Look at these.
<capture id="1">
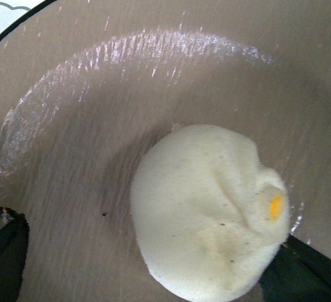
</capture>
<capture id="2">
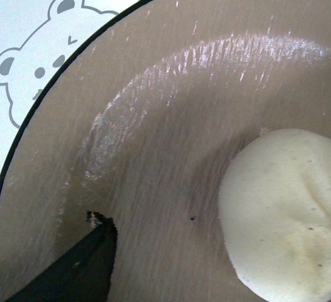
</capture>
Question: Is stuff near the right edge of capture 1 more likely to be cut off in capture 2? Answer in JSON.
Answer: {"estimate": "yes"}

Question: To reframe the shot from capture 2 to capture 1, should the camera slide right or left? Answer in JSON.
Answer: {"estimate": "right"}

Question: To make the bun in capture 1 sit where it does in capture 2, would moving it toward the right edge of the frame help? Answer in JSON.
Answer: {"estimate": "yes"}

